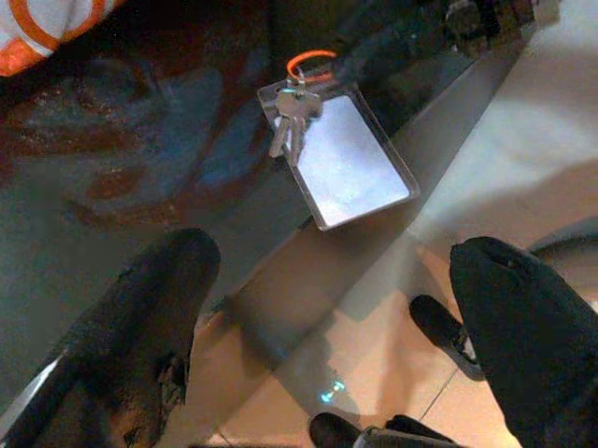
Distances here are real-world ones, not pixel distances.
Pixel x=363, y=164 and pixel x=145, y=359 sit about 19.1 cm from each other.
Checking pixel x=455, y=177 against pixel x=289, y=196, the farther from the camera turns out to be pixel x=455, y=177.
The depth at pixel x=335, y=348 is 70.6 cm.
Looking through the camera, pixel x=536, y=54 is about 44.8 cm away.
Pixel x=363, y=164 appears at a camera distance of 23.4 cm.
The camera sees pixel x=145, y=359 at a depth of 6.4 cm.
